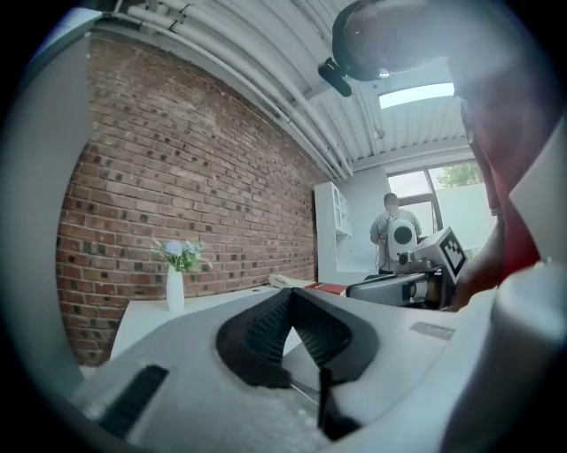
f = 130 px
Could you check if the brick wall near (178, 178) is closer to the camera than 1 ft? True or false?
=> False.
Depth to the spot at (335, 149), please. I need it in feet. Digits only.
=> 6.1
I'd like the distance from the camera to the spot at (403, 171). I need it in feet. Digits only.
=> 7.3
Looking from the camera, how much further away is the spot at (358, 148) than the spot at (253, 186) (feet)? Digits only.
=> 3.7
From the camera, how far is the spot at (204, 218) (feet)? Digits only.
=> 2.4
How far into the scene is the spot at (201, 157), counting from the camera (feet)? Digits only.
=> 2.4
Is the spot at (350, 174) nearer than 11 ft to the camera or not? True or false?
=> True.
